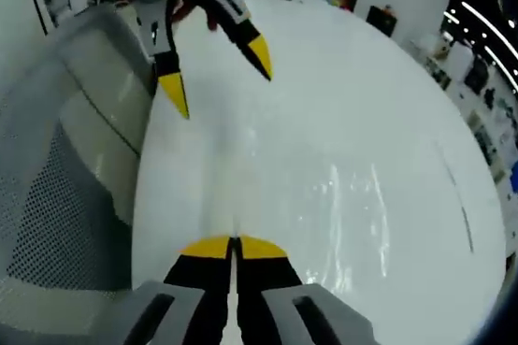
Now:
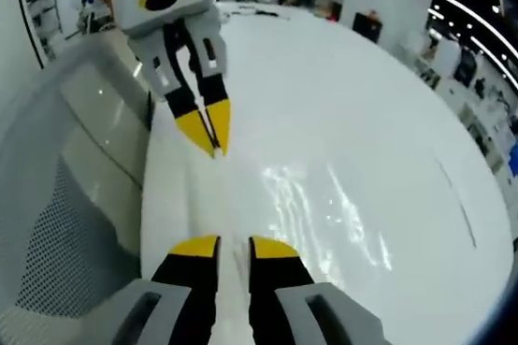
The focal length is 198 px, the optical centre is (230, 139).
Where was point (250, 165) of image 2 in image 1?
[252, 149]
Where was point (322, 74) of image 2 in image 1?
[333, 62]
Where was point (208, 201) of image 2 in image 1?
[206, 183]
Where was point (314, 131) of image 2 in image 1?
[321, 119]
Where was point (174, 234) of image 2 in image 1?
[169, 215]
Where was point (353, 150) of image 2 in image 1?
[360, 143]
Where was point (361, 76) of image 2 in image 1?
[372, 68]
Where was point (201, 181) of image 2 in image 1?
[201, 163]
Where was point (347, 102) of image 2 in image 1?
[356, 93]
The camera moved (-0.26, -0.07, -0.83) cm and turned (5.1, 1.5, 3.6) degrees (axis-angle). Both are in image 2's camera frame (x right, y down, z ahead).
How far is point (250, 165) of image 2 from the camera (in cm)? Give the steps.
Same point in image 1: (252, 149)
Lens distortion: small
With the camera's turn undone = (252, 149) rotated by (-5.1, -1.5, -3.6) degrees = (248, 165)
Shift in x = 248 - 250 = -2 px, too small to triangulate
Estimated depth ~ 24.8 cm
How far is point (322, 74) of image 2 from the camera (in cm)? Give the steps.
Same point in image 1: (333, 62)
Lens distortion: too large to triangulate
Estimated depth ~ 45.2 cm
